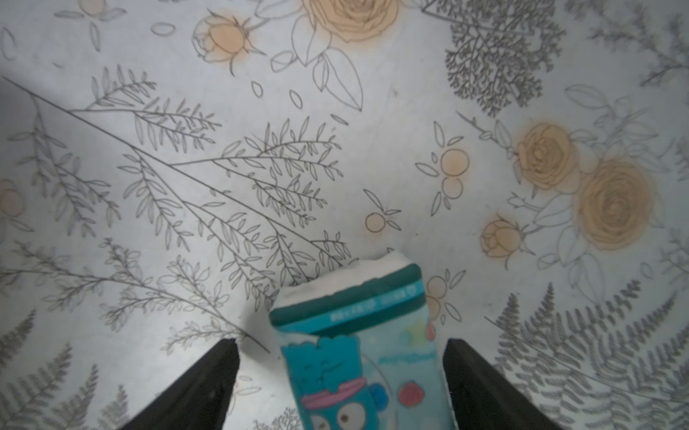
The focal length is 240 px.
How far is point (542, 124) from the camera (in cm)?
10.7
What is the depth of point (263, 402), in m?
0.105
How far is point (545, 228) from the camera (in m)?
0.110
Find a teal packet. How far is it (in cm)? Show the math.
Pixel: (350, 321)
Edges: (287, 372), (434, 338)
Size in pixels = sqrt((434 - 287)^2 + (372 - 338)^2) = 151 px
Actual size: about 5.0 cm
Distance from the camera = focal length * actual size / size in pixels = 240 * 5.0 / 151 = 7.9 cm
